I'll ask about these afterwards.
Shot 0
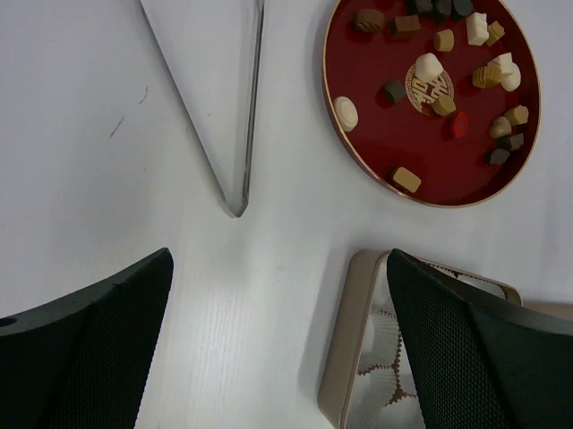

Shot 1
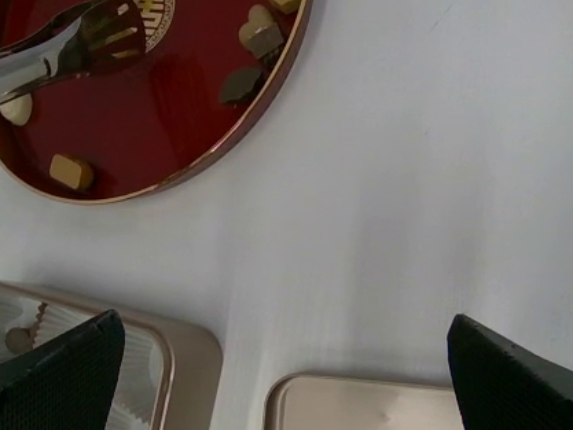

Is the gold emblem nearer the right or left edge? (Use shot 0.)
right

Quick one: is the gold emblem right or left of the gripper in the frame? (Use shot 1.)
left

